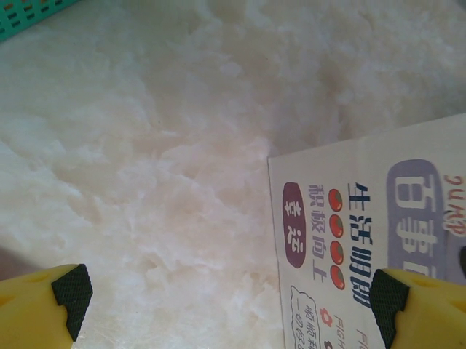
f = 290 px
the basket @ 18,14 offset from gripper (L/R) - 13.5 centimeters to the left
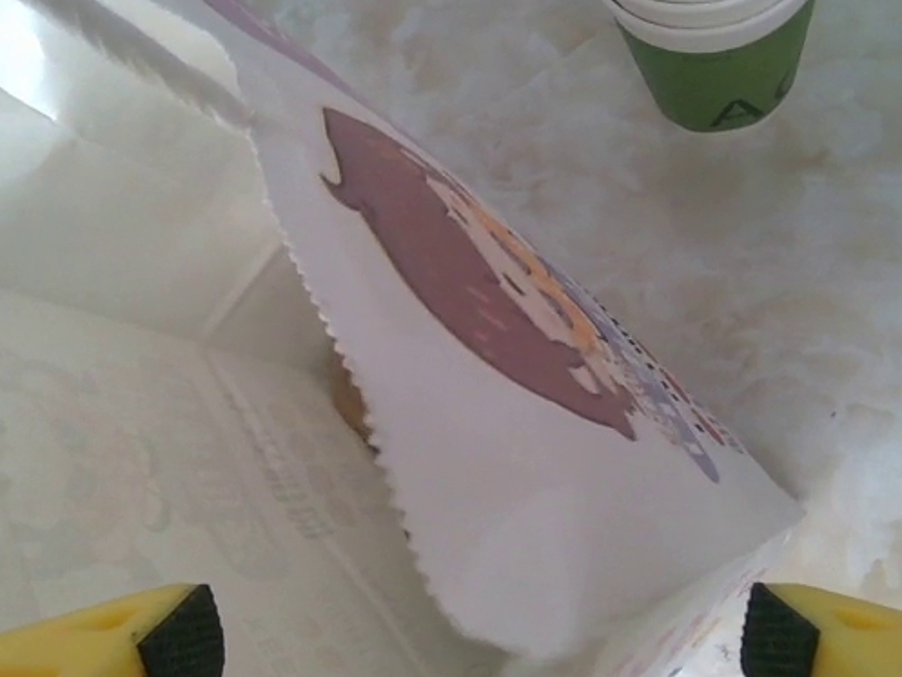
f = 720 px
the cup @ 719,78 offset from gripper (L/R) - 9.5 centimeters to the right
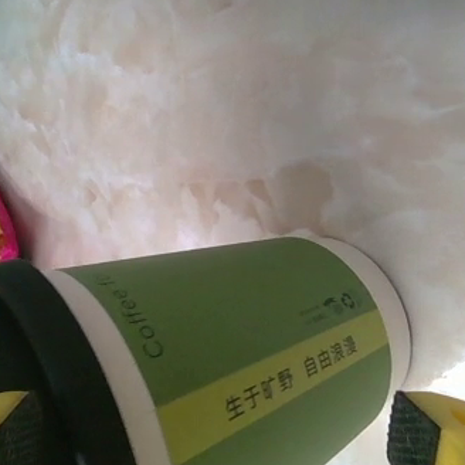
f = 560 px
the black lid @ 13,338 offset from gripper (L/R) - 4.0 centimeters to the left
